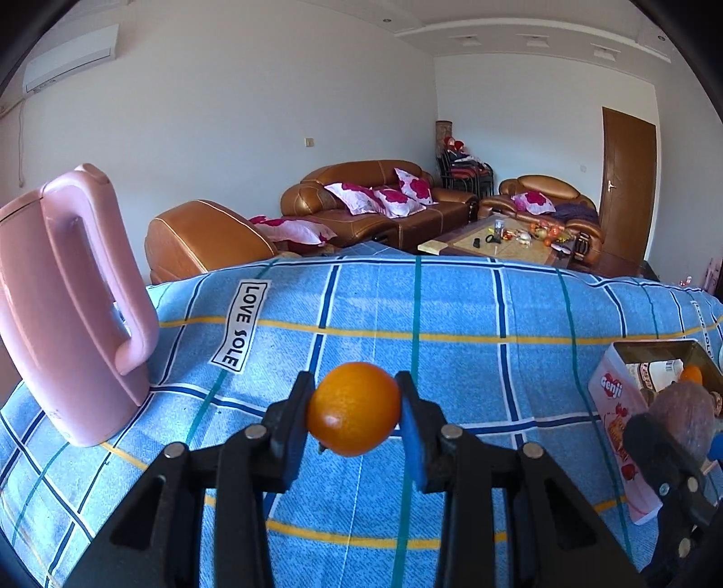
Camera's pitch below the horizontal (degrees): 34
